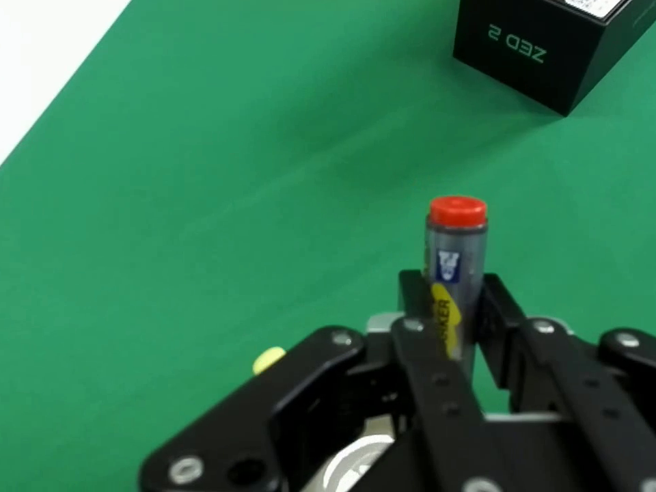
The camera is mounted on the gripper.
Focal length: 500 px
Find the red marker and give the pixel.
(x=457, y=255)
